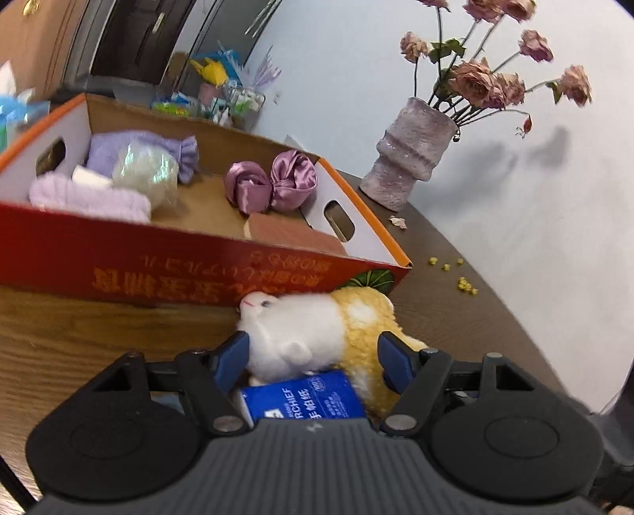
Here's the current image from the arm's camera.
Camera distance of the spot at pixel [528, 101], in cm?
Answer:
It's roughly 50.2 cm from the lens.
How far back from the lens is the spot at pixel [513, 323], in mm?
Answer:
Roughly 491 mm.
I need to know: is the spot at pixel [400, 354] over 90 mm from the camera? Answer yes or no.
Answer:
yes
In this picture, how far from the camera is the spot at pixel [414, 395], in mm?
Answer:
It's 72 mm away.
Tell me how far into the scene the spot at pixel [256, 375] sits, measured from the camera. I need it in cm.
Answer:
Roughly 15.0 cm.
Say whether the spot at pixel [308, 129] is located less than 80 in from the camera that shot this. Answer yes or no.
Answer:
yes
